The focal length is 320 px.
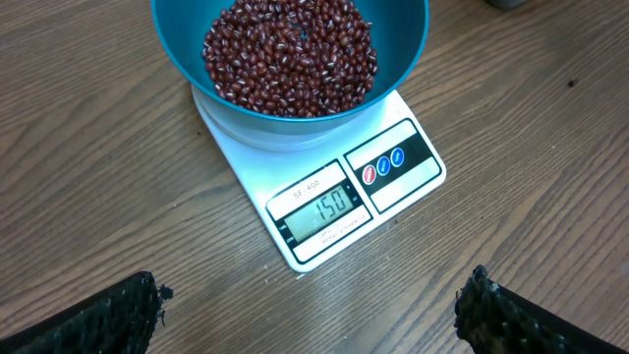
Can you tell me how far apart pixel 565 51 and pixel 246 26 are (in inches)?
12.91

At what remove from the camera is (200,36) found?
0.23m

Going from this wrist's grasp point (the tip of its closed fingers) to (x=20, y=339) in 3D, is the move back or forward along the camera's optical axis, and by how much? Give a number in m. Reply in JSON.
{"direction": "back", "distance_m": 0.037}

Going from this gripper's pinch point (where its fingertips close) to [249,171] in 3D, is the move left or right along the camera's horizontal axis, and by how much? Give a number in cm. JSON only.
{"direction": "left", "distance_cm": 5.0}

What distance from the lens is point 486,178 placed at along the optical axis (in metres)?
0.28

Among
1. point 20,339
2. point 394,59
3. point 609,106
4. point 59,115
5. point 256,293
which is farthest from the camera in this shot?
point 609,106

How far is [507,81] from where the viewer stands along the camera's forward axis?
0.31 metres

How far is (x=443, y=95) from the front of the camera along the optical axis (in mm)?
303

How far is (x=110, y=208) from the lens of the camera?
24.8cm

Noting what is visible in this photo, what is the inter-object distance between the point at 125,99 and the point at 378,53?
8.47 inches

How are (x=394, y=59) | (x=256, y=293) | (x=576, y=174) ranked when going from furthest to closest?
1. (x=576, y=174)
2. (x=256, y=293)
3. (x=394, y=59)

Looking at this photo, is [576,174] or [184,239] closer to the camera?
[184,239]

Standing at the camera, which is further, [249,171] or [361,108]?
[249,171]

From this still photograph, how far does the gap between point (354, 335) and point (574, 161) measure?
26.0 centimetres

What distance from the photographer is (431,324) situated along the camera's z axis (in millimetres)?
249

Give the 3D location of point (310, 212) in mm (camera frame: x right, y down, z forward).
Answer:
(-4, 26, 244)

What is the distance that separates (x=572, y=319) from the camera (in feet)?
0.85

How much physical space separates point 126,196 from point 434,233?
0.830ft

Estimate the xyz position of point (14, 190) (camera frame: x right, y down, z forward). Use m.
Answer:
(-0.234, 0.009, 0.244)

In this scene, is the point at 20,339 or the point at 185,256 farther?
the point at 185,256

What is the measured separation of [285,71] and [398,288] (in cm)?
18.8

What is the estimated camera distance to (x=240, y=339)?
233mm

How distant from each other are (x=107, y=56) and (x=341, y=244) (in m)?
0.26

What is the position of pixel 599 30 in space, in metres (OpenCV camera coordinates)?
(0.306, -0.159, 0.342)

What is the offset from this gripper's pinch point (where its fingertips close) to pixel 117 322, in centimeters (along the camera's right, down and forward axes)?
(-4.8, 0.1, -1.8)

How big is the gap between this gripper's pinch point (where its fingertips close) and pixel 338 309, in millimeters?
165

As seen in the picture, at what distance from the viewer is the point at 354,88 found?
9.08 inches
